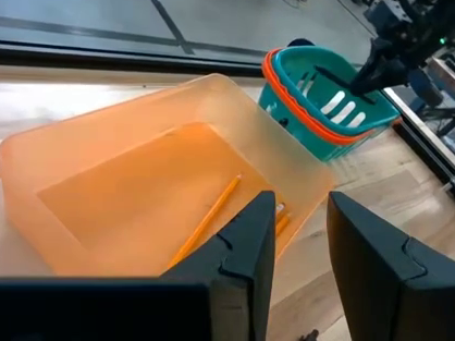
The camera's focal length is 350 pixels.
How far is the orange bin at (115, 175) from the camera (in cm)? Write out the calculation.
True size ≈ 26.9 cm
Opposite edges: (22, 233), (303, 148)
Size in the image = sqrt((303 - 22)^2 + (233 - 148)^2) = 294 px
Distance = focal length * true size / size in the image = 350 * 26.9 / 294 = 32.0 cm
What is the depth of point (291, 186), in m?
0.419
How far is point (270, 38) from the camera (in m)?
3.091
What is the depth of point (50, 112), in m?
0.334
